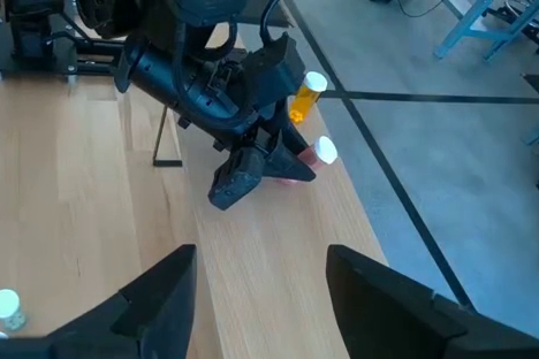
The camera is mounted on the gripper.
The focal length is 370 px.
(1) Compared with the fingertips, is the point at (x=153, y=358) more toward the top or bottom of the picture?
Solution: bottom
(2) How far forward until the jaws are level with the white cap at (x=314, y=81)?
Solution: 359mm
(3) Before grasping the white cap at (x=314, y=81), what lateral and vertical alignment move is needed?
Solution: right 95mm, up 40mm
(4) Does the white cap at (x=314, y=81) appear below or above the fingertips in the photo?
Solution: above
